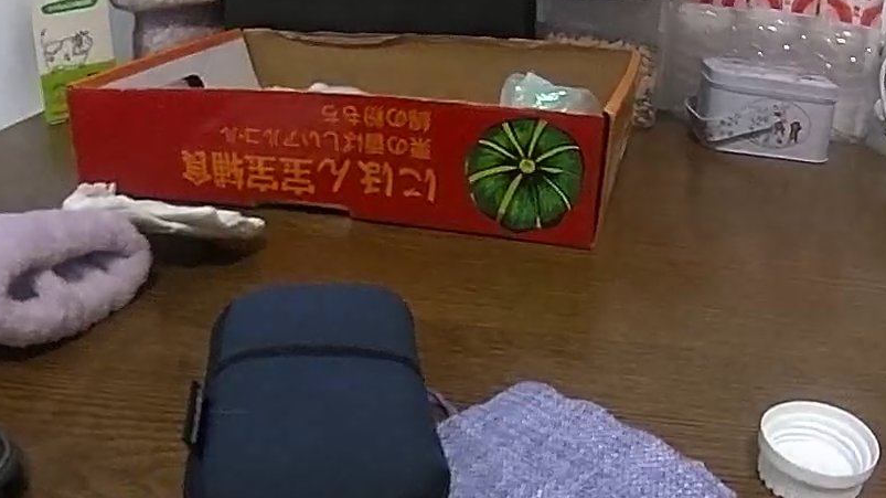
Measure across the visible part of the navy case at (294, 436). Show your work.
Physical span ≈ 7.1 cm
Edge pixels: (186, 433), (439, 442)
Apparent span = sqrt((439 - 186)^2 + (442 - 433)^2) = 253 px
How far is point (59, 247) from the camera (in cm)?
31.3
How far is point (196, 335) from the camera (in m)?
0.33
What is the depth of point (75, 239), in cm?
32.1
